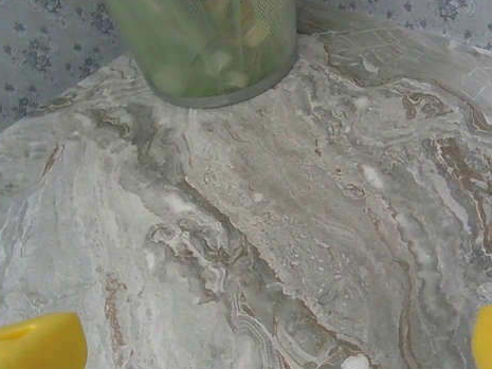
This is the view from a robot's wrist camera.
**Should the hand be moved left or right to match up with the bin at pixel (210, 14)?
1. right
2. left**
2. left

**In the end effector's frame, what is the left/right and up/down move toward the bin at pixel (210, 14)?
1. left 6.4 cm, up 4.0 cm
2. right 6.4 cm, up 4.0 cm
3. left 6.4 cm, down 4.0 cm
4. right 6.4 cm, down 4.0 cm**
1. left 6.4 cm, up 4.0 cm

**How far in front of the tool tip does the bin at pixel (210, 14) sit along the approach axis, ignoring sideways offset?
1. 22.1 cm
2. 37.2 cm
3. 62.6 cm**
2. 37.2 cm

